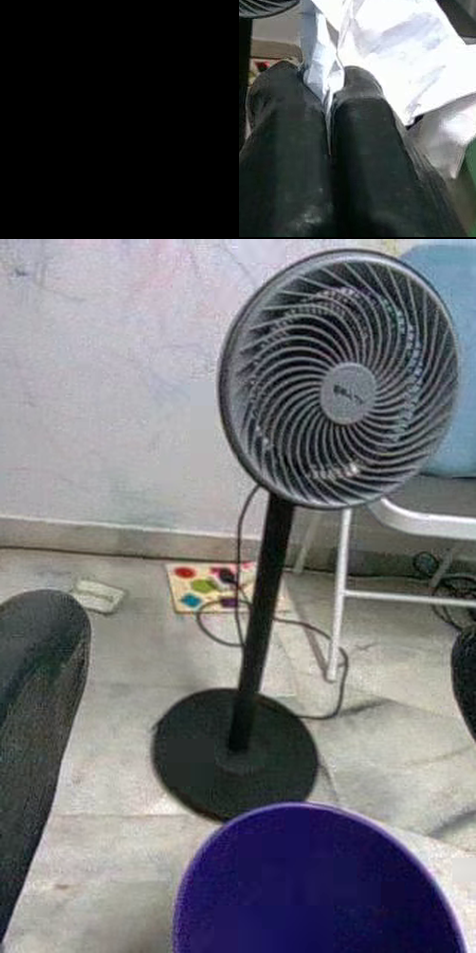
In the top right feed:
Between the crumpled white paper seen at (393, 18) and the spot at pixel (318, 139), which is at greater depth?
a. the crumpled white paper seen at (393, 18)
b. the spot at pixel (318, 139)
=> a
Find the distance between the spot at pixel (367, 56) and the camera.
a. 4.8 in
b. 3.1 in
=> a
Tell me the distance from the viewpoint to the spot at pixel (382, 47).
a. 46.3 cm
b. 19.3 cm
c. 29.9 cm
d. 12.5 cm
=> d
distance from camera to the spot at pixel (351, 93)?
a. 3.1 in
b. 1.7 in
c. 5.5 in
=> a
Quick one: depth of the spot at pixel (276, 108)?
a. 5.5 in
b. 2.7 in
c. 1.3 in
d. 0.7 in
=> b
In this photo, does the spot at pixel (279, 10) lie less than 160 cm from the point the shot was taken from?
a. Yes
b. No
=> a
